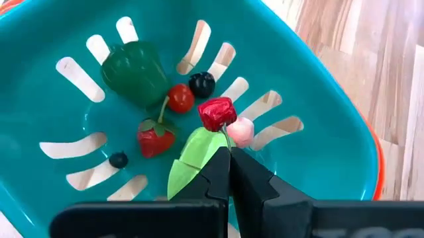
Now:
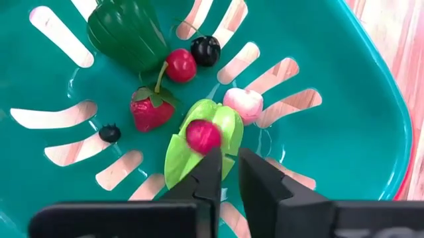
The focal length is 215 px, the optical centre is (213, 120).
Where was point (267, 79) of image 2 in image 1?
[258, 107]
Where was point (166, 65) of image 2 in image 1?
[168, 98]
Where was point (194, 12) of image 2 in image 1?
[191, 51]
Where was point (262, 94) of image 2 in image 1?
[253, 121]
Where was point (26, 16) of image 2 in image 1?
[53, 66]
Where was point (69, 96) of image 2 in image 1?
[83, 128]
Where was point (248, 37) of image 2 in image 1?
[238, 72]
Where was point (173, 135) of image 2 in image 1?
[175, 160]
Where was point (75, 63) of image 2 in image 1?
[89, 99]
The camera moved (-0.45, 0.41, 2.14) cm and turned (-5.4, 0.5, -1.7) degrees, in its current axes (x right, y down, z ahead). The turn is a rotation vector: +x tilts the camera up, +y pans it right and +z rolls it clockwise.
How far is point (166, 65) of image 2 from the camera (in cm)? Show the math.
Same point in image 1: (168, 98)
Lens distortion: small
Without the rotation = (168, 98) rotated by (5.4, -0.5, 1.7) degrees = (166, 76)
Shift in y = 76 - 65 = 11 px
Pixels from centre = 76 - 120 = -44 px
Depth = (focal length * move down - pixels from centre * move ahead) / shift = (215 * 0.41 - (-44) * 2.14) / 11 = (88.15 - (-94.16)) / 11 = 182.31 / 11 = 16.6 cm
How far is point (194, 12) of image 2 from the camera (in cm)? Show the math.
Same point in image 1: (191, 51)
Lens distortion: small
Without the rotation = (191, 51) rotated by (5.4, -0.5, 1.7) degrees = (191, 27)
Shift in y = 27 - 12 = 15 px
Pixels from centre = 27 - 120 = -93 px
Depth = (focal length * move down - pixels from centre * move ahead) / shift = (215 * 0.41 - (-93) * 2.14) / 15 = (88.15 - (-199.02)) / 15 = 287.17 / 15 = 19.1 cm
